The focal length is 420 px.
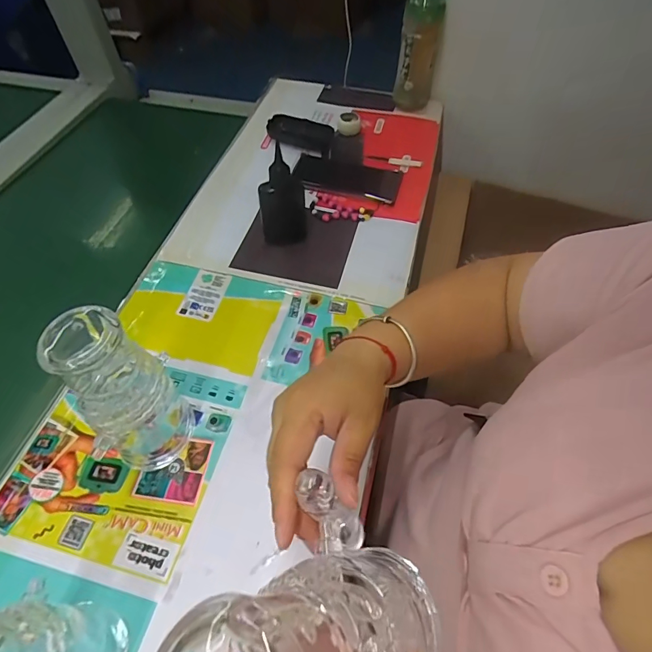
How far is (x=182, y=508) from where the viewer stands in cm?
38.4

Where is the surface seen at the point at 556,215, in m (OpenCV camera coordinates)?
(0.472, -0.227, 0.863)

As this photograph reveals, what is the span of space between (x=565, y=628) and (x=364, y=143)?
2.249 feet

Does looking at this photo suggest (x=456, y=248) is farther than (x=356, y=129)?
Yes

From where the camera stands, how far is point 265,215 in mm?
532

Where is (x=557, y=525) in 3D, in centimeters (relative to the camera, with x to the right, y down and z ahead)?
(13.0, 11.2, 23.6)

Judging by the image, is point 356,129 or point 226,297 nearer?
point 226,297

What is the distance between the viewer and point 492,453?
30.2 centimetres

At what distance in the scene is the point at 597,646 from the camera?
201 millimetres

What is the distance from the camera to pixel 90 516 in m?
0.378

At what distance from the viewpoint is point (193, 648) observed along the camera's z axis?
0.121 metres

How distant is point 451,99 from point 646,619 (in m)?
0.953

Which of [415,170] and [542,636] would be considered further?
[415,170]

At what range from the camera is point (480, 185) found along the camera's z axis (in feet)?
2.745

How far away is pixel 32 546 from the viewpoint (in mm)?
363

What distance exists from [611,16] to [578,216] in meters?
0.345

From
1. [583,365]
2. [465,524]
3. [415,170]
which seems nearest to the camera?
[583,365]

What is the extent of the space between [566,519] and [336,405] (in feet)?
0.468

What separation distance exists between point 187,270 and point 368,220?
0.864ft

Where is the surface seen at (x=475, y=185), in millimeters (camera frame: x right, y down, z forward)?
(298, -280, 837)

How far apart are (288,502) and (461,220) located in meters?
0.762

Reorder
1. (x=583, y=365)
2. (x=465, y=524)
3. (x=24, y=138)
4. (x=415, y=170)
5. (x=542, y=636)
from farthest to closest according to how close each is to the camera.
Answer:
(x=24, y=138) > (x=415, y=170) > (x=465, y=524) > (x=583, y=365) > (x=542, y=636)

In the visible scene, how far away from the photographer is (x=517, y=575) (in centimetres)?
24.5
